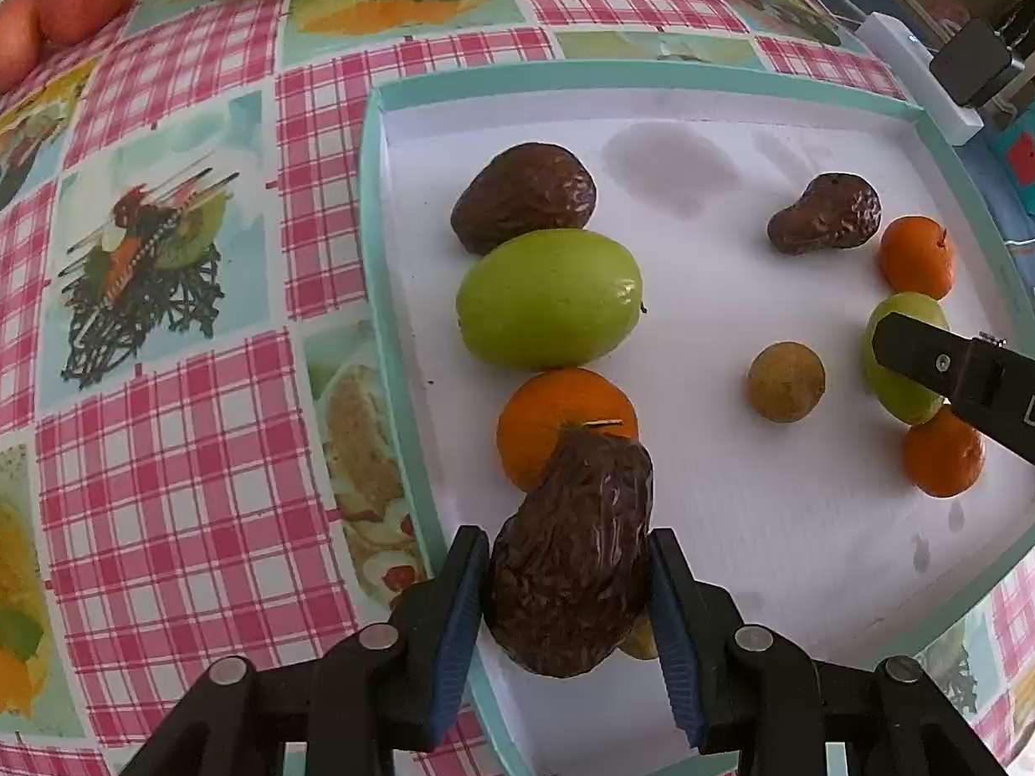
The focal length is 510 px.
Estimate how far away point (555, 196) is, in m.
0.141
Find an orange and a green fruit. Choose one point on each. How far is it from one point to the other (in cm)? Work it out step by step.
Orange: at (541, 426), depth ≈ 12.5 cm
Green fruit: at (548, 299), depth ≈ 12.7 cm
Gap in the image plane ≈ 3.2 cm
Depth gap = 12.7 - 12.5 = 0.2 cm
Total distance = √(gap in the image plane² + depth gap²) = √(3.2² + 0.2²) = 3.2 cm
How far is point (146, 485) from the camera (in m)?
0.126
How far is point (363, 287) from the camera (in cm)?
15.6
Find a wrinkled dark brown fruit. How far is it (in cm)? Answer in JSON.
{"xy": [568, 564], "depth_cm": 9.9}
